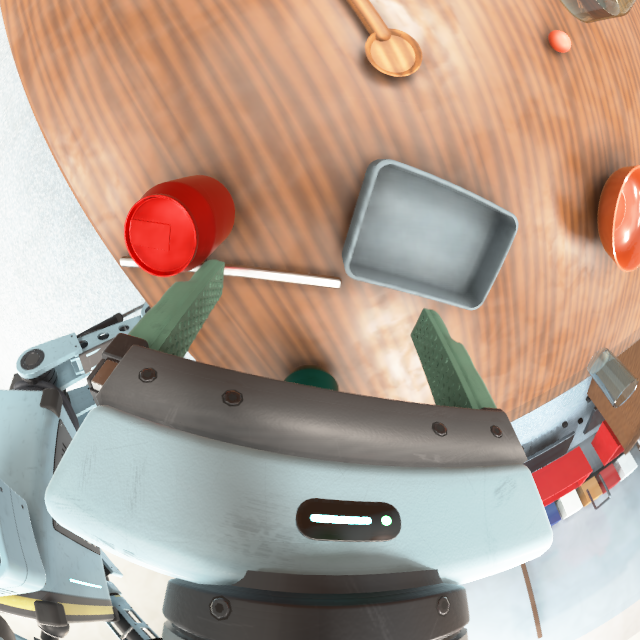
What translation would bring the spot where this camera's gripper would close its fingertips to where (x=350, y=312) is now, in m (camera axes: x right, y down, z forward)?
(0.022, 0.005, 0.071)

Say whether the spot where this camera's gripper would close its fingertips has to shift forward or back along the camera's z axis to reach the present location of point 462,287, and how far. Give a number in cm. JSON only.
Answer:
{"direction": "forward", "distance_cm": 5.5}

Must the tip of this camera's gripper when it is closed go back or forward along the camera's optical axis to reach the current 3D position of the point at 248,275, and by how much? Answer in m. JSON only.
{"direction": "forward", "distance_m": 0.044}

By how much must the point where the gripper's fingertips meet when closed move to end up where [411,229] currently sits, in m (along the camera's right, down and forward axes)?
(0.061, -0.052, 0.032)

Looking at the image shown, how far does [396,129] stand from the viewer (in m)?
0.150

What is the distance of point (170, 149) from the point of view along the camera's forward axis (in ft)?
0.497

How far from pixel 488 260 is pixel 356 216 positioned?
10.7cm

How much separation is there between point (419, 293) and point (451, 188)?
0.073 metres

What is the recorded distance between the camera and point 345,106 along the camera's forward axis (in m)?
0.142

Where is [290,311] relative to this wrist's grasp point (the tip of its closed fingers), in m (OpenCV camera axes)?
(-0.025, 0.004, 0.070)

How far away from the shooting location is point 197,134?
0.486 ft

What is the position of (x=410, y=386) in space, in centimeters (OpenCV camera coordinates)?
(9.1, 6.7, 27.0)

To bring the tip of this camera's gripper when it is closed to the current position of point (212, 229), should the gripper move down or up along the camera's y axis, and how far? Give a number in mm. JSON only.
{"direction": "up", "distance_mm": 35}

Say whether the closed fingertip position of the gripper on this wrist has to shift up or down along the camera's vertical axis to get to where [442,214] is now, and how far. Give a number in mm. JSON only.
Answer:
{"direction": "up", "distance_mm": 63}

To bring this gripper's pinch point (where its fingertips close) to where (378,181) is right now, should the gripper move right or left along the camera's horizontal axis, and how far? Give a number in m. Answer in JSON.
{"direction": "right", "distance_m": 0.036}

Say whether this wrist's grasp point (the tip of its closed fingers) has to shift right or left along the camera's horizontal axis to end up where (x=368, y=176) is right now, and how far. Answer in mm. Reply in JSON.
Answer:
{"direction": "right", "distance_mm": 27}

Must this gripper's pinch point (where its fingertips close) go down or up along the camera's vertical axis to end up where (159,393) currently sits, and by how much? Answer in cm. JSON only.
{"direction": "down", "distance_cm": 2.7}

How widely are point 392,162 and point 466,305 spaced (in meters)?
0.114

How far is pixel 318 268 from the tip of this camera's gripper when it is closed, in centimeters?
5.7

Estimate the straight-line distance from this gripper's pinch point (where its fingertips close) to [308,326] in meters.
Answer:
0.080
